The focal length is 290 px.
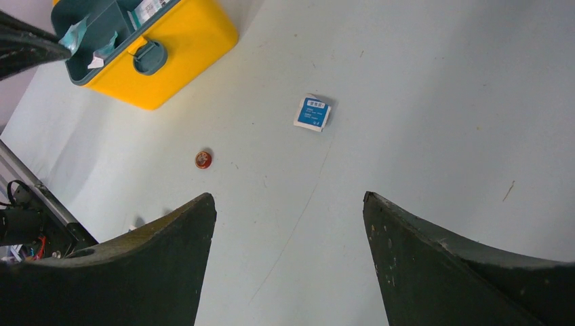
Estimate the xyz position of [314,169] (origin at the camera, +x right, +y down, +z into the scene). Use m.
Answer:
(0.034, 0.007, 0.397)

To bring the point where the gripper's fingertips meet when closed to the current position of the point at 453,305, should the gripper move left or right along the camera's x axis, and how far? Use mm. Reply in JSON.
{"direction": "right", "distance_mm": 39}

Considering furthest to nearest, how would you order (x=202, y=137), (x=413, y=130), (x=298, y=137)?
(x=202, y=137) → (x=298, y=137) → (x=413, y=130)

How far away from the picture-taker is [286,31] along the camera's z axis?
445 millimetres

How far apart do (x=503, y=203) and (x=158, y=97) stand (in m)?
0.510

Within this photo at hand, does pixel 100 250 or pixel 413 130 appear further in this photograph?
pixel 413 130

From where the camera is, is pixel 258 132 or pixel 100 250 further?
pixel 258 132

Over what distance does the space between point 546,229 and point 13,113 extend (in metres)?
0.956

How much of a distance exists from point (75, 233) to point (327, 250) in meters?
0.448

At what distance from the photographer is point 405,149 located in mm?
363

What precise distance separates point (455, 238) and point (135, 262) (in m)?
0.090

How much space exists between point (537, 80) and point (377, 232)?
0.340 metres

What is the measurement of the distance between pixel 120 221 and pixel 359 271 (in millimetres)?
398

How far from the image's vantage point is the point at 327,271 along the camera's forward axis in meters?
0.371

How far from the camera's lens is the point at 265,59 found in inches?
17.69

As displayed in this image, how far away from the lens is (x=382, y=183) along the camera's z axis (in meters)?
0.366

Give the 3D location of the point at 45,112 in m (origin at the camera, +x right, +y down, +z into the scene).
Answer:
(-0.512, -0.108, 0.603)

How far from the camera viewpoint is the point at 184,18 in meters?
0.384

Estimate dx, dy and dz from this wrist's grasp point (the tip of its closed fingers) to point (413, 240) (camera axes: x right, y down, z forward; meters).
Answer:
(0.039, 0.006, -0.060)

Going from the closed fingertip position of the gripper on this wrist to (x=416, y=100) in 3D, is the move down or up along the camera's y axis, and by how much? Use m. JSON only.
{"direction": "up", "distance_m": 0.098}

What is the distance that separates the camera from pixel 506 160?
0.326 metres

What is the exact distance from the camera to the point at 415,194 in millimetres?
352

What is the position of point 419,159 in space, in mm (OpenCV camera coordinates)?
(159, -5, 356)

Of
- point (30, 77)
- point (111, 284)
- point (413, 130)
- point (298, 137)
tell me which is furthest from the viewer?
point (30, 77)

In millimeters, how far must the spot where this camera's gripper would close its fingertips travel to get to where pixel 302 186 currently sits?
250

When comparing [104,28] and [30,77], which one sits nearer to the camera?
[104,28]

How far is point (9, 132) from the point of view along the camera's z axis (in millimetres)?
632
